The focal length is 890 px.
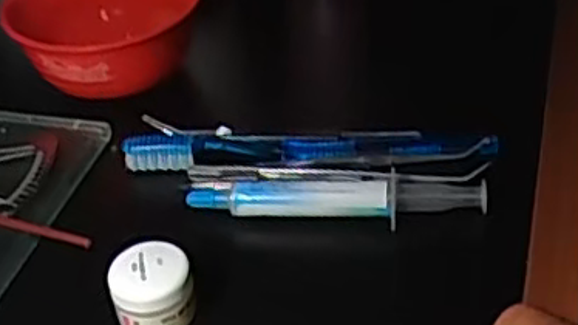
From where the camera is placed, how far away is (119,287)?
360 mm

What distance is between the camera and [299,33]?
714 millimetres

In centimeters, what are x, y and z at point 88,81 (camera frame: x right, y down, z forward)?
(-10.7, -4.3, 47.8)

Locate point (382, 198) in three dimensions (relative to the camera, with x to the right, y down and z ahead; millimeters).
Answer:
(43, 17, 409)

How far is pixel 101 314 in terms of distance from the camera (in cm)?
37.8

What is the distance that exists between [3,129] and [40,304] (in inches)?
5.15

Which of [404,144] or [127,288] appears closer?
[127,288]

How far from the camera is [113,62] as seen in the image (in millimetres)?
469

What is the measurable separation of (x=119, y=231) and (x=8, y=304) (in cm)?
7.5

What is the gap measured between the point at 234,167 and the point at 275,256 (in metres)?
0.05

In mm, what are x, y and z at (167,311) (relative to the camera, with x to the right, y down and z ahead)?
(-48, 59, 359)

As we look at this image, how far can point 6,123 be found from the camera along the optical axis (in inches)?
19.07

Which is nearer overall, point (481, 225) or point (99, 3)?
point (481, 225)

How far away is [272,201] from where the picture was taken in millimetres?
416

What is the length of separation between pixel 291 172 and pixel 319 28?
0.964ft

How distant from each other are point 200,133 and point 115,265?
0.11 m

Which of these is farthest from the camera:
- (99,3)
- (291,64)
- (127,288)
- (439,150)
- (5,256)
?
(291,64)

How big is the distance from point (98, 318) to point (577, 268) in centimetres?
20.5

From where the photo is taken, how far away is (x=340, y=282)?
0.42 metres

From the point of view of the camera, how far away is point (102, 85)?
48.1 centimetres

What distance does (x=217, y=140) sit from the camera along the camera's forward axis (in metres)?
0.45

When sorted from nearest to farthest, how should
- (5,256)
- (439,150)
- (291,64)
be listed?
(5,256)
(439,150)
(291,64)

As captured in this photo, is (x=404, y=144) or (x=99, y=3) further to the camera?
(x=99, y=3)
